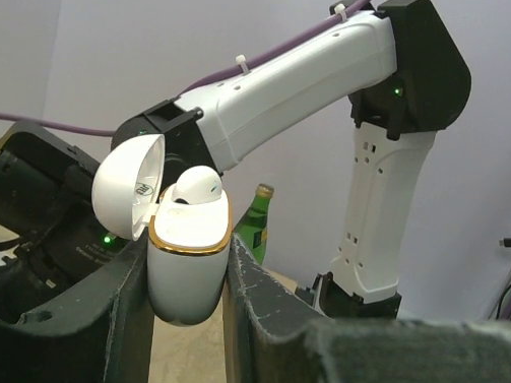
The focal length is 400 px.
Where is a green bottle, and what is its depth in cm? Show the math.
Position in the image: (251, 226)
Edge pixels: (239, 221), (266, 224)
Apparent span = sqrt((266 - 239)^2 + (224 - 221)^2) = 27 px
Real span: about 4.3 cm
Distance = focal length * real span / apparent span = 400 * 4.3 / 27 = 63.7 cm
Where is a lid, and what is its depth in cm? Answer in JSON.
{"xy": [127, 182], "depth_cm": 10.8}
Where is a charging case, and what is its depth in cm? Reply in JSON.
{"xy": [188, 246], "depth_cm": 9.8}
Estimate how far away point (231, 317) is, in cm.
9.0
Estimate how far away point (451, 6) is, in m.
0.638
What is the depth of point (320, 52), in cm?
30.0
